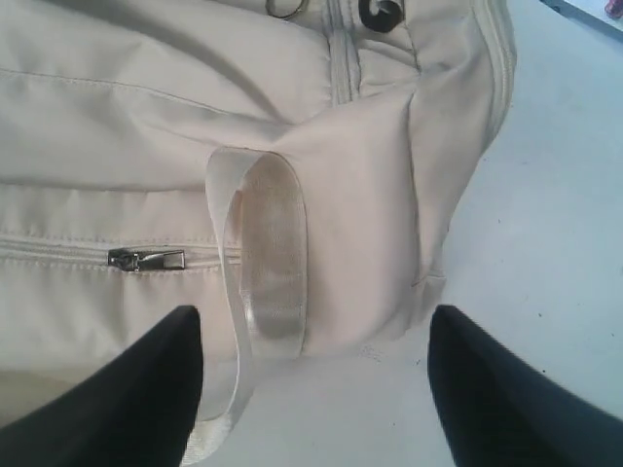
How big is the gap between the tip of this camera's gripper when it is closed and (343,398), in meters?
0.204

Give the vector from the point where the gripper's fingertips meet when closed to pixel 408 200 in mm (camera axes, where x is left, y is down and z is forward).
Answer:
(-49, -38, 128)

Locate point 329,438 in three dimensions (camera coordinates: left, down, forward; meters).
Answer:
(-0.012, 0.137, 0.291)

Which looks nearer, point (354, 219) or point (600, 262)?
point (354, 219)

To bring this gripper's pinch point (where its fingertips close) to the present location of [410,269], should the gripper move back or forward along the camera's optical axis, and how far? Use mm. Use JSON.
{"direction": "forward", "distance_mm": 132}

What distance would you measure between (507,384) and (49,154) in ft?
0.804

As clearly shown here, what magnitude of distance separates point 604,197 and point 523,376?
1.519ft

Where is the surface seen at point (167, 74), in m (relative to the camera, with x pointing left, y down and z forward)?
(0.081, -0.078, 0.274)

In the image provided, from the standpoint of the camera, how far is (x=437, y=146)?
252mm

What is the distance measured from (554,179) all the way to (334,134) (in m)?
0.316

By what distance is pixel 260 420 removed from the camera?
288mm

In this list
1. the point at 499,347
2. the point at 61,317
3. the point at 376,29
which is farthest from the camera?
the point at 376,29

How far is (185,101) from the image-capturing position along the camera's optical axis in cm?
27.3

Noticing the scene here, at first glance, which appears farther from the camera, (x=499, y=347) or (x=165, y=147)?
(x=165, y=147)

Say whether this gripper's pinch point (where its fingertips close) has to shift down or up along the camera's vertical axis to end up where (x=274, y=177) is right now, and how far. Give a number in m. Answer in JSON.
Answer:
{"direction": "up", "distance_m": 0.051}

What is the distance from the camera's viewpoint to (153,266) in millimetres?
257

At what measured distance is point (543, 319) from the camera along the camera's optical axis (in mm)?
381

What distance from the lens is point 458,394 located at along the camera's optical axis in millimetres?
99

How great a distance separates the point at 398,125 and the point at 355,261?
0.242ft

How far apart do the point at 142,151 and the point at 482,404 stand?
0.737 feet

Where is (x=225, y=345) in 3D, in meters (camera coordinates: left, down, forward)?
(0.047, 0.074, 0.266)

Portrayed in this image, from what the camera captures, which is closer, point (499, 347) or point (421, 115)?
point (499, 347)

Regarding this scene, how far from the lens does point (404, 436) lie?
0.300 meters

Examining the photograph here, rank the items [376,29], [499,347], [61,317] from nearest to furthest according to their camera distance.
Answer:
1. [499,347]
2. [61,317]
3. [376,29]

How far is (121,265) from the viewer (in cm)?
25.0

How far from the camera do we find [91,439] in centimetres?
6.5

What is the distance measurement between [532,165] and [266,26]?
312 mm
